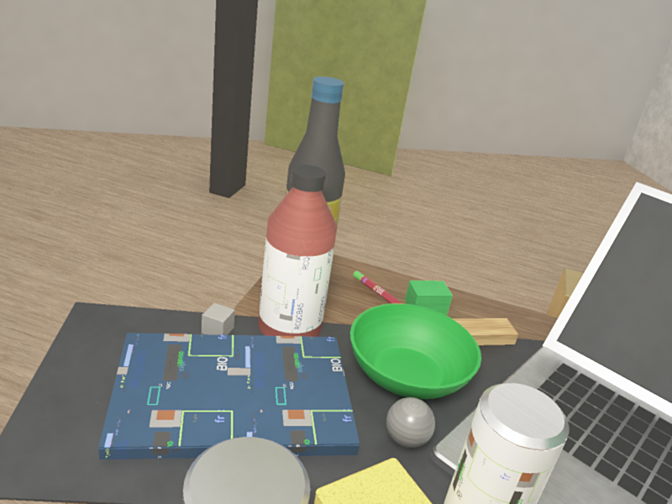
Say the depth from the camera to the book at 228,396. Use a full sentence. The depth of the book at 228,396 is 50.1 cm.
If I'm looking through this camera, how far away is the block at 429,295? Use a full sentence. The depth at the block at 429,295 is 65.5 cm.
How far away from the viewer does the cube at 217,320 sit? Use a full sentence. The cube at 217,320 is at a depth of 57.0 cm.
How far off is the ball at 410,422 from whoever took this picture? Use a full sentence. The camera is separated from the ball at 410,422 by 47.4 cm.
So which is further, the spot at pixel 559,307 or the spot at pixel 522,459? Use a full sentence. Between the spot at pixel 559,307 and the spot at pixel 522,459, the greater distance from the camera belongs to the spot at pixel 559,307.
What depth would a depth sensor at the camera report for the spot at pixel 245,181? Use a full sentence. The depth at the spot at pixel 245,181 is 292.6 cm.
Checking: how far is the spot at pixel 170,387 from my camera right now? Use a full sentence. The distance from the camera to the spot at pixel 170,387 is 50.1 cm.
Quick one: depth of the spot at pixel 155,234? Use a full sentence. The depth at the spot at pixel 155,234 is 242.3 cm.
